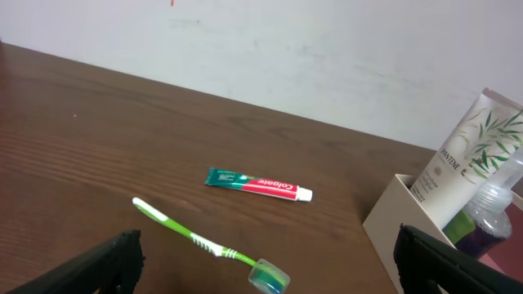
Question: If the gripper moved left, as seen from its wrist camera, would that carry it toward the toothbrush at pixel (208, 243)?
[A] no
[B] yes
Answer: B

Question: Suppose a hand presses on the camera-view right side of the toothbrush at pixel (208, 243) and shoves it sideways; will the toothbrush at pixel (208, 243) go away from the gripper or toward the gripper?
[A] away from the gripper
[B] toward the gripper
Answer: A

